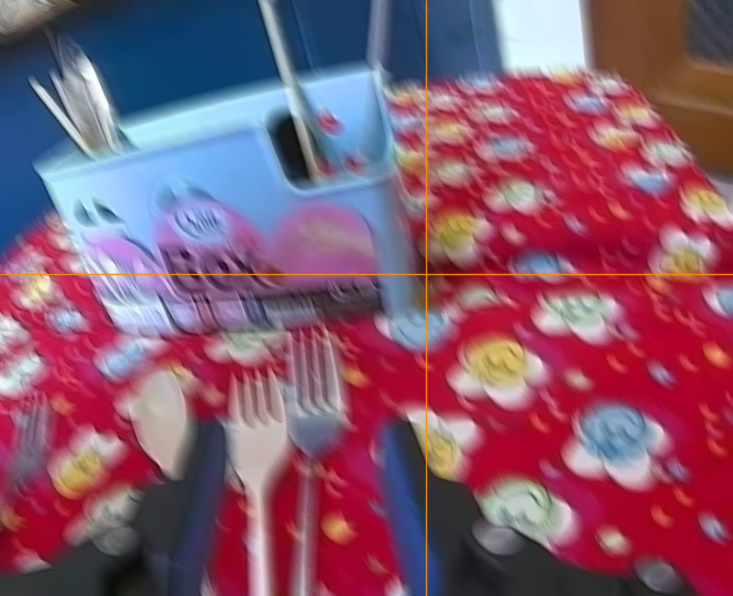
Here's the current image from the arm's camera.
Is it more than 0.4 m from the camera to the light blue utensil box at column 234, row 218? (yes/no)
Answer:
no
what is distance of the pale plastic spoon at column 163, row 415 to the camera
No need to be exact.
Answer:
0.23 m
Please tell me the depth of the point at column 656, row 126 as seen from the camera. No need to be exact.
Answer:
0.38 m
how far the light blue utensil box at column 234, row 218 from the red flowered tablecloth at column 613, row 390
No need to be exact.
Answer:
0.18 m
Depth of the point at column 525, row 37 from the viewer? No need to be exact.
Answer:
1.48 m
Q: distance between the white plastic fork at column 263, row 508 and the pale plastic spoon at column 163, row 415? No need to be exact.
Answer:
0.07 m
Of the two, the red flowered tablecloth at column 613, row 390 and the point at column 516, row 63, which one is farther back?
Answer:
the point at column 516, row 63
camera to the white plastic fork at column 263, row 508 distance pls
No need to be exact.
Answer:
0.19 m
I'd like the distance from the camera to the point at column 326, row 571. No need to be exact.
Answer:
0.17 m
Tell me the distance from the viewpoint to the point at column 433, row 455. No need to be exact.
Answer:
0.20 m
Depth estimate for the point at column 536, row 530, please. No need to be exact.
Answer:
0.17 m
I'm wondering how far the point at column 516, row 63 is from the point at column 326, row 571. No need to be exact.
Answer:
1.67 m
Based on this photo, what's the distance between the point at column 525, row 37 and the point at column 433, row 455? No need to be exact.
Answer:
1.59 m
